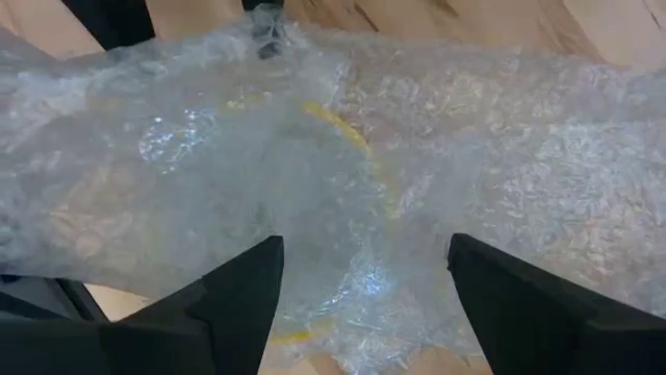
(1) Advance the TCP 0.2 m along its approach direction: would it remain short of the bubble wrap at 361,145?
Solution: no
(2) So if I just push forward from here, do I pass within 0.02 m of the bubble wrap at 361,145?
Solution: yes
